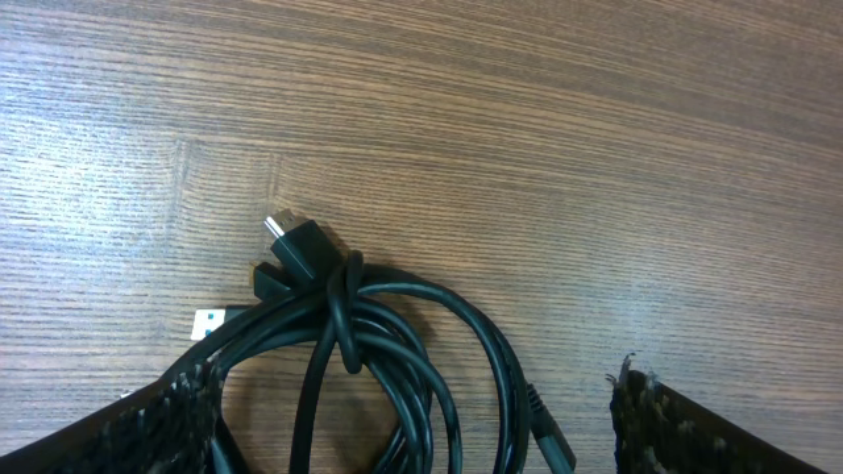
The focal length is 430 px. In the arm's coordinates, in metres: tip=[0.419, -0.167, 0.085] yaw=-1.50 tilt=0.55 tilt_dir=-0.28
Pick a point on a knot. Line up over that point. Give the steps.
Knot: at (344, 282)
Going straight down, the gripper lands at: (384, 340)
Offset right in the image ≈ -0.015 m
Offset up in the image ≈ 0.021 m
Image right, in the arm's axes = (cos(yaw), sin(yaw)) = (cos(-1.50), sin(-1.50)) = (0.071, -0.997)
Image up, in the arm's axes = (-sin(yaw), cos(yaw)) = (0.997, 0.071)
Move = offset right × image right + offset up × image up = -0.015 × (0.071, -0.997) + 0.021 × (0.997, 0.071) = (0.020, 0.016) m
Goal = tip + move = (0.419, -0.167) + (0.020, 0.016) = (0.439, -0.151) m
Length of the move = √(0.020² + 0.016²) = 0.026 m
Lined up before the move (within 0.02 m)? 0.026 ≥ 0.02, so no
